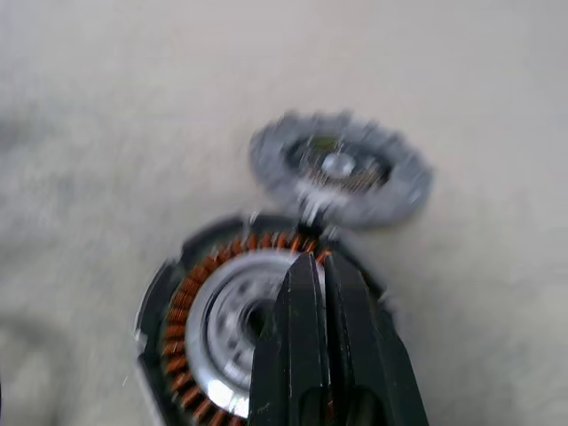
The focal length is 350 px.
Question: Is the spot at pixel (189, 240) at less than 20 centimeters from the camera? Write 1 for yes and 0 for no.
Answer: 1

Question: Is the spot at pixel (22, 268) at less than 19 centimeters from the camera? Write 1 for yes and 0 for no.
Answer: 1

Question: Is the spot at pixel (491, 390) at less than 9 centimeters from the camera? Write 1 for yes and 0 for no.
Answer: 0

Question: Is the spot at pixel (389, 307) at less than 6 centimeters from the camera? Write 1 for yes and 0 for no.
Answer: 0

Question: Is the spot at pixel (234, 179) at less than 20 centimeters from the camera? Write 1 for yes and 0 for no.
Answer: 1

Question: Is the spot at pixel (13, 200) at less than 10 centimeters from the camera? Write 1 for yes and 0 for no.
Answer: 0

